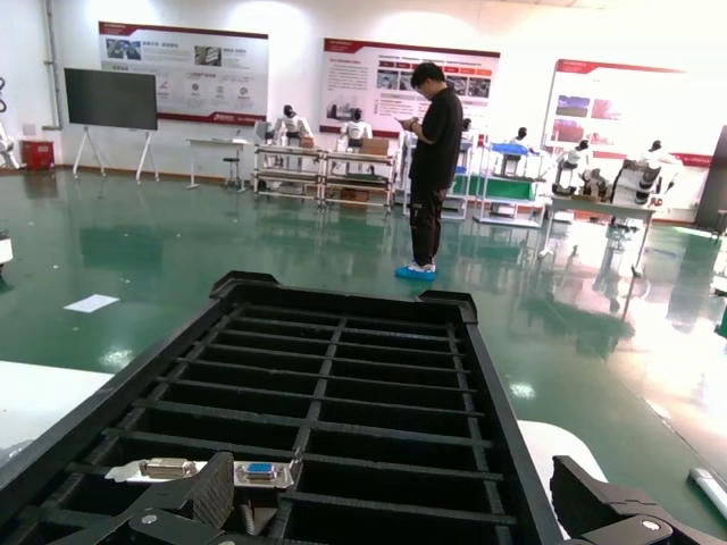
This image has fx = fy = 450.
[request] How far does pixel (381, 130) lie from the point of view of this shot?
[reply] around 21.2 ft
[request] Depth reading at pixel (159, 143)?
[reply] around 21.7 ft
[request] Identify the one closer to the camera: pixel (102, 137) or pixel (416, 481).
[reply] pixel (416, 481)
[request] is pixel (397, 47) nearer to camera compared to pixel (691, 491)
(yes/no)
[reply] no
